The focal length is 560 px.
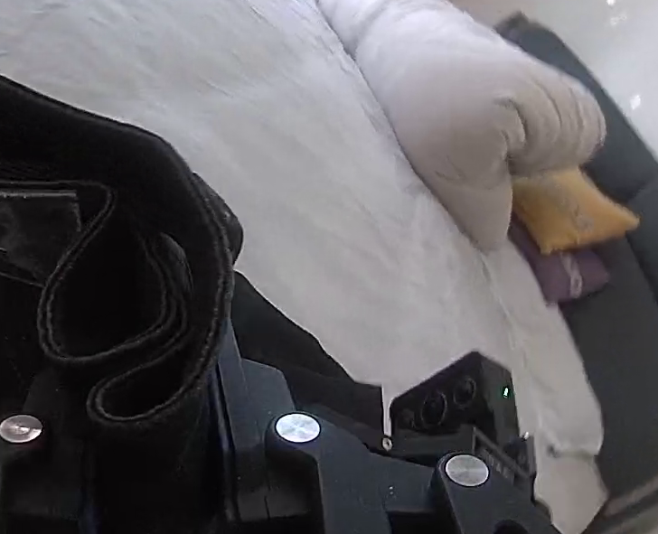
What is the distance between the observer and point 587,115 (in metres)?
1.496

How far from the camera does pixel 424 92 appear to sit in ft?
4.372

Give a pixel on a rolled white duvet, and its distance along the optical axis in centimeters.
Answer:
(455, 85), 129.4 centimeters

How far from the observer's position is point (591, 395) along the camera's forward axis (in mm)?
1671

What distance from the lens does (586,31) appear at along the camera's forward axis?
7.768ft

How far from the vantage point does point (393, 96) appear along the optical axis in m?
1.393

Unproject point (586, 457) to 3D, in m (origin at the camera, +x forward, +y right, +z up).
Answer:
(1.551, 0.838, -0.603)

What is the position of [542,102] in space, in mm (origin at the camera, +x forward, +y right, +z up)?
(1317, 568, 385)

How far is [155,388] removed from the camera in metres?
0.088

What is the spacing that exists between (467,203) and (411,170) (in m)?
0.178

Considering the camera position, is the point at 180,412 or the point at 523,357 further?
the point at 523,357

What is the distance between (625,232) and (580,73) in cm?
78.3

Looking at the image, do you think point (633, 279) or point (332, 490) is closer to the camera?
point (332, 490)

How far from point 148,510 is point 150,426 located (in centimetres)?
2.3

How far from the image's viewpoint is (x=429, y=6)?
59.65 inches

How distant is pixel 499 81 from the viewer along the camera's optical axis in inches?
50.11

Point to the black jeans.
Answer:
(31, 193)

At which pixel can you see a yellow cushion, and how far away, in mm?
(568, 216), 1792 mm

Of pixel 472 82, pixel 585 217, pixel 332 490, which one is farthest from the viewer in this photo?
pixel 585 217
